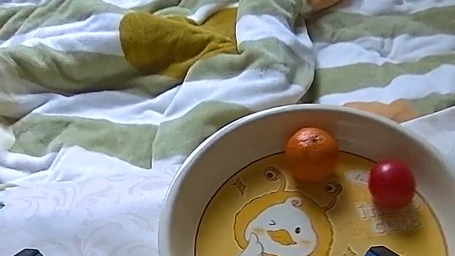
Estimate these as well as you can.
What camera-frame translation would place the red fruit at (391, 184) exactly where the orange at (312, 150) is (left/right, up/down, forward/back)?
(A) left by 4.9cm, down by 2.1cm and forward by 1.4cm
(B) right by 4.9cm, down by 2.1cm and forward by 1.4cm
(C) right by 4.9cm, up by 2.1cm and forward by 1.4cm
(D) left by 4.9cm, up by 2.1cm and forward by 1.4cm

(D) left by 4.9cm, up by 2.1cm and forward by 1.4cm

Hey, can you tell me if the orange at (312, 150) is narrower than 6cm?
(A) No
(B) Yes

(B) Yes

